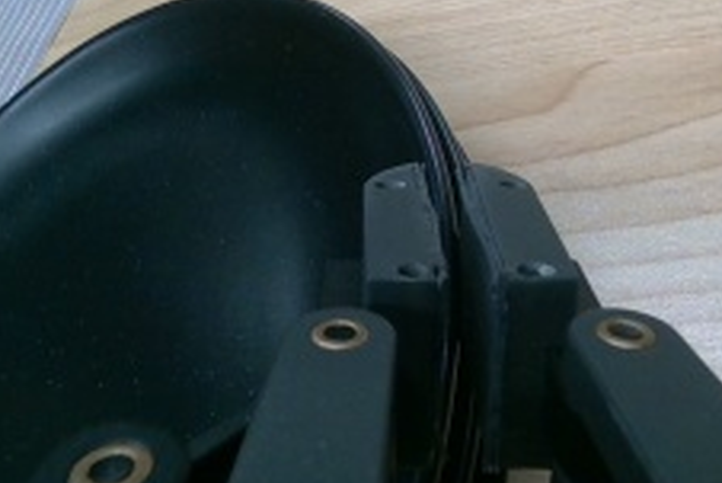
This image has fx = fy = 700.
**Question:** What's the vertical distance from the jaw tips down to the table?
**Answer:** approximately 5cm

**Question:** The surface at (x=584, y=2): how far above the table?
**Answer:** approximately 0cm

